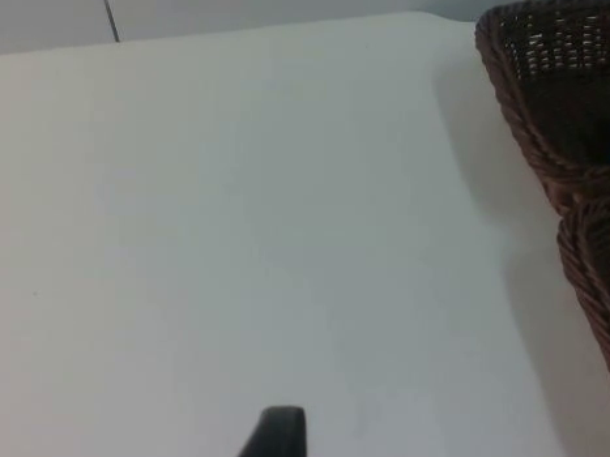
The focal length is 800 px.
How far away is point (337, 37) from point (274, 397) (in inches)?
14.20

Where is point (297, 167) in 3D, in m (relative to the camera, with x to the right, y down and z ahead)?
(-0.006, -0.045, 0.597)

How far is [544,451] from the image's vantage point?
43.5cm

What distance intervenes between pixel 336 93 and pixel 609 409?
32.8 cm

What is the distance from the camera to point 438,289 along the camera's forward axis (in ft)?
1.685

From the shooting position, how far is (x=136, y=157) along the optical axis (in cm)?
61.3

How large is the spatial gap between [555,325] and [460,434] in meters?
0.098

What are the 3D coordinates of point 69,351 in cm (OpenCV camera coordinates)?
(-14.4, 7.6, 49.8)

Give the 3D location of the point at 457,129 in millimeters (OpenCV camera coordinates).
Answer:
(118, -76, 616)

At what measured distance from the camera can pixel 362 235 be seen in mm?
548

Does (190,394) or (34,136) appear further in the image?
(34,136)

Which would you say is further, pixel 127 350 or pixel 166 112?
pixel 166 112

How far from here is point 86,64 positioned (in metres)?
0.696

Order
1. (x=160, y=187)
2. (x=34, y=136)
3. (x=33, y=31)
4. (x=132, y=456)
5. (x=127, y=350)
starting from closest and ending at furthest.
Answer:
1. (x=132, y=456)
2. (x=127, y=350)
3. (x=160, y=187)
4. (x=34, y=136)
5. (x=33, y=31)

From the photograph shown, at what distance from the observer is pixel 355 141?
61.3 cm

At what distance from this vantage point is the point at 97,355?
1.623ft

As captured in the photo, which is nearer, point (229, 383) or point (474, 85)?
point (229, 383)

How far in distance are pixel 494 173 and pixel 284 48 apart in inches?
8.89

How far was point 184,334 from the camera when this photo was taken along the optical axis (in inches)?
19.74

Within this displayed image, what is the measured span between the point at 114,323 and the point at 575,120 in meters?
0.359

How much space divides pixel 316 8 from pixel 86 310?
34.8 cm

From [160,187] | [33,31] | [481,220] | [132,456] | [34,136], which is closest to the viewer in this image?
[132,456]

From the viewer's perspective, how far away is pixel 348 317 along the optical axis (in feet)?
1.649
